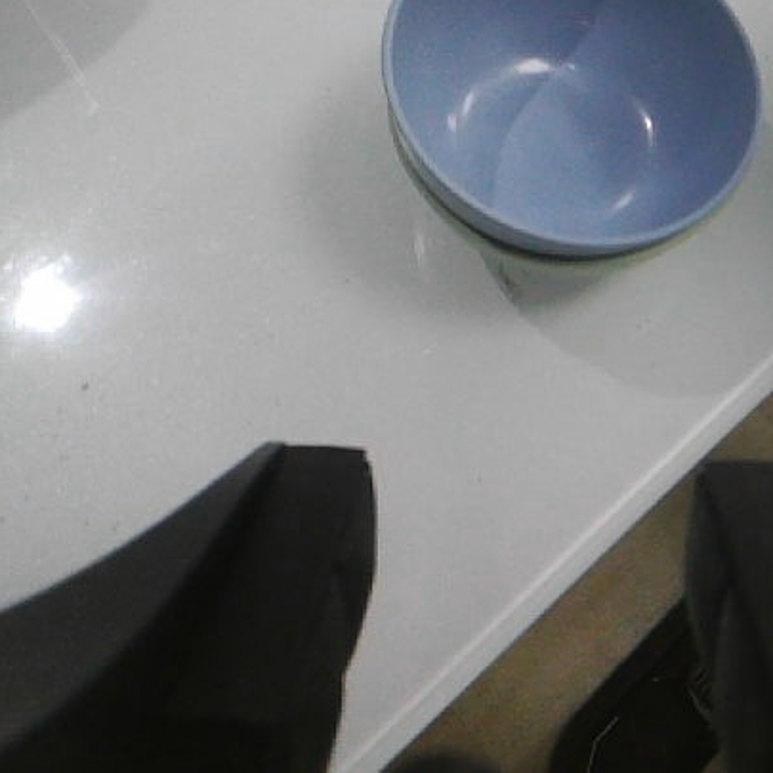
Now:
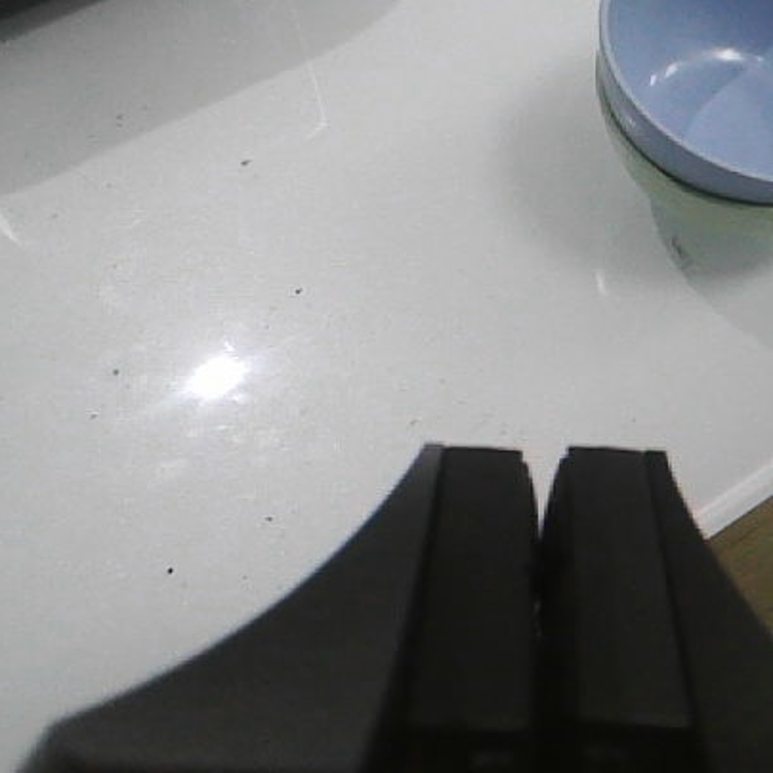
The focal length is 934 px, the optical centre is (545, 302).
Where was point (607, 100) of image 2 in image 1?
[407, 153]
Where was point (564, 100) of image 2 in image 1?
[363, 113]
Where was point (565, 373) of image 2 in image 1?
[403, 437]
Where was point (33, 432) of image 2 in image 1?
out of view
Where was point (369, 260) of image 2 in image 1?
[167, 335]
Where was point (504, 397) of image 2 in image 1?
hidden
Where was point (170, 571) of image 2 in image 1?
out of view
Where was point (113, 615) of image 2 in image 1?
out of view
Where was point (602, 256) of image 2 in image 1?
[427, 297]
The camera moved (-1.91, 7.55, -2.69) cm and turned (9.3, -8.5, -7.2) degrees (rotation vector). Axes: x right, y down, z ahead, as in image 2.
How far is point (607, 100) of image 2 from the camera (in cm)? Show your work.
In image 1: (407, 153)
Lens distortion: small
Without the rotation = (407, 153) rotated by (-9.3, 8.5, 7.2) degrees = (557, 299)
Disparity in y = 299 - 100 = 199 px
Pixels from centre = 299 - 302 = -3 px
Depth = (focal length · move down - pixels from centre · move ahead) / disparity = (934 · 7.55 - (-3) · (-2.69)) / 199 = (7051.7 - 8.07) / 199 = 7043.63 / 199 = 35.4 cm
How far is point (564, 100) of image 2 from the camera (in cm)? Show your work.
In image 1: (363, 113)
Lens distortion: small
Without the rotation = (363, 113) rotated by (-9.3, 8.5, 7.2) degrees = (521, 257)
Disparity in y = 257 - 100 = 157 px
Pixels from centre = 257 - 302 = -45 px
Depth = (focal length · move down - pixels from centre · move ahead) / disparity = (934 · 7.55 - (-45) · (-2.69)) / 157 = (7051.7 - 121.05) / 157 = 6930.65 / 157 = 44.1 cm
